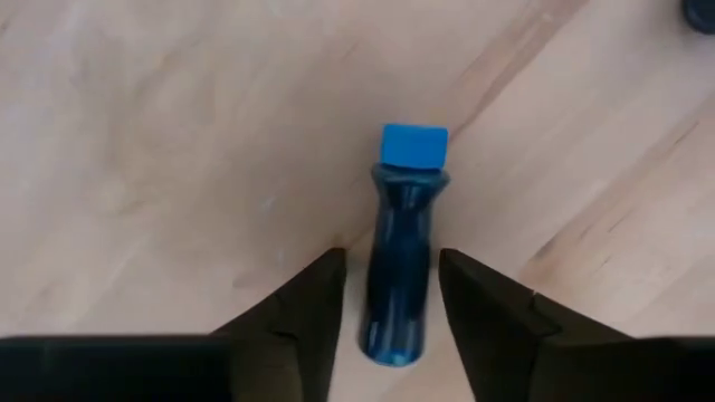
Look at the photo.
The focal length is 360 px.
The blue cap: how do the jaws need to move on all three axes to get there in metres?
Answer: Right by 0.002 m / up by 0.040 m / back by 0.017 m
